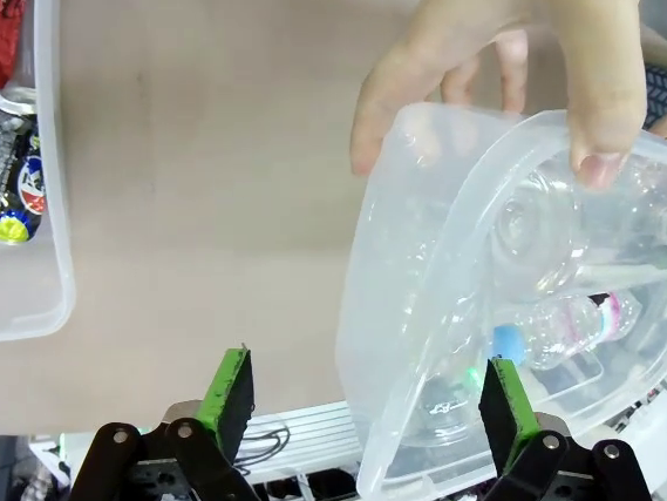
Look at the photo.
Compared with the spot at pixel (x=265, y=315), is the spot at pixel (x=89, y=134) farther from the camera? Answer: no
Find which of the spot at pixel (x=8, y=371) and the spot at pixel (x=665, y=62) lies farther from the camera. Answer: spot at pixel (x=665, y=62)
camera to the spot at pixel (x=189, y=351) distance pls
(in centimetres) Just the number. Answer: 44.4
